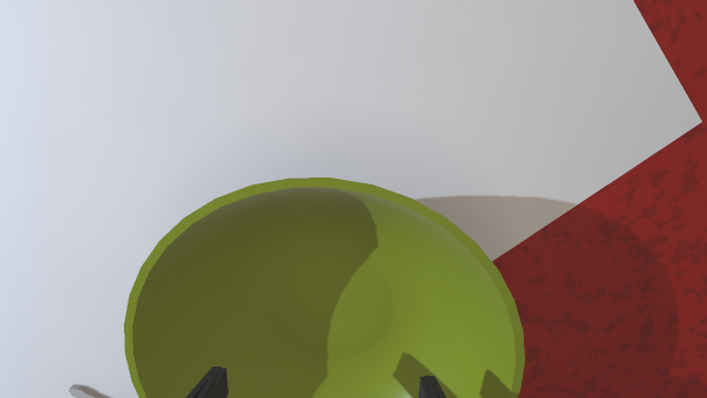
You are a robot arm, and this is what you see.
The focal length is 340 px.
If I'm looking through this camera, how far away is the bowl located at 322,302? In cm, please.

15.7 centimetres

How far does pixel 219,332 lie from the point of view of this shot? In cm, please.

15.3 centimetres

Pixel 362,82 and pixel 33,251: how much farther off is the second one? In cm, please.

2.6 centimetres

Report the point-to-point distance between pixel 71,132 and pixel 103,57. In cm, please.

3.5 centimetres

Depth estimate for pixel 103,57, please. In cm, please.

13.4 centimetres

For my depth test, please say which of pixel 684,363 and pixel 71,132 is the farther object.

pixel 684,363

Measure how far the bowl located at 322,302 and pixel 374,31 are from each other. In cm, please.

11.5 centimetres

